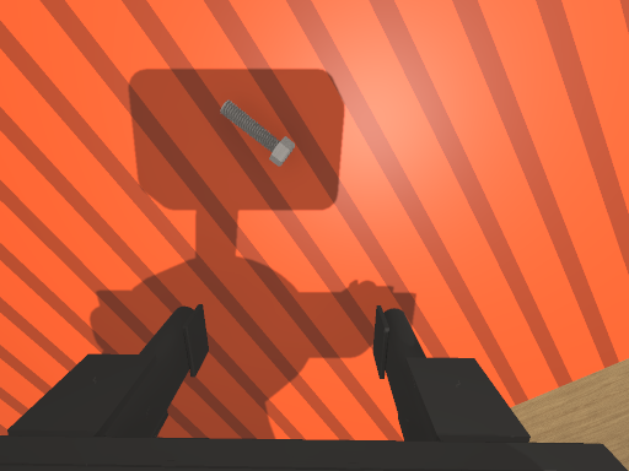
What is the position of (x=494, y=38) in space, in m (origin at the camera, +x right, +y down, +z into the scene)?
(0.064, -0.070, 0.102)

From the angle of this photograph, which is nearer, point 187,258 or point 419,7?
point 419,7

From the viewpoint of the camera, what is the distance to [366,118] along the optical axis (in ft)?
0.364

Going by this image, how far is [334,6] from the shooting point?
0.326 ft

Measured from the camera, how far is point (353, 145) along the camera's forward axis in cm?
11.4

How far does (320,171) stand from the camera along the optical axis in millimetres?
118

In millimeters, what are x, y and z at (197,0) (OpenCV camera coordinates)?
(-40, -81, 99)

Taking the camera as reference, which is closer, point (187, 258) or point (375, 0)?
point (375, 0)

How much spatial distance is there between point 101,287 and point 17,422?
0.281ft

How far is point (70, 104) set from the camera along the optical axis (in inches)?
4.35

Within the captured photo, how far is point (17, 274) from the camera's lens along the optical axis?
0.441 feet

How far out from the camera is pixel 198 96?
4.29 inches

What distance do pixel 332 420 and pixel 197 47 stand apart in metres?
0.189

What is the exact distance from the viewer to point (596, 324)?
14.0 cm

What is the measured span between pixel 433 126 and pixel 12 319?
0.215 m

